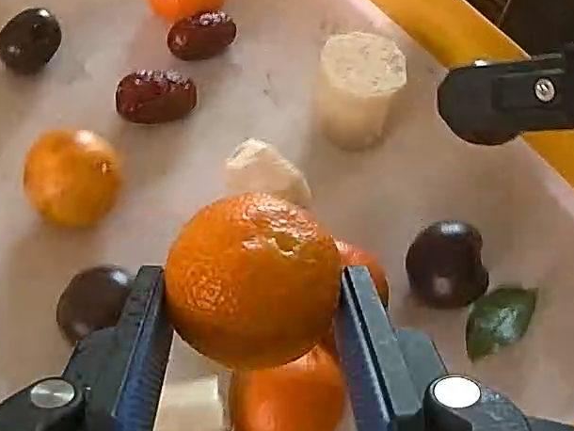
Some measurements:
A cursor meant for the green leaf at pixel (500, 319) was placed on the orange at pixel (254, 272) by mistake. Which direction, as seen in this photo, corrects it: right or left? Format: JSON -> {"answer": "right"}
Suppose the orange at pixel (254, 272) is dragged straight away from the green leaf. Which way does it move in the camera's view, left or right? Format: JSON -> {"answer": "left"}
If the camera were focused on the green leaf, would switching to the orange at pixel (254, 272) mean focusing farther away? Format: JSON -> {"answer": "no"}
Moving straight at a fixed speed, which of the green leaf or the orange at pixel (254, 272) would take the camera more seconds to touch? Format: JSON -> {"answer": "the green leaf"}
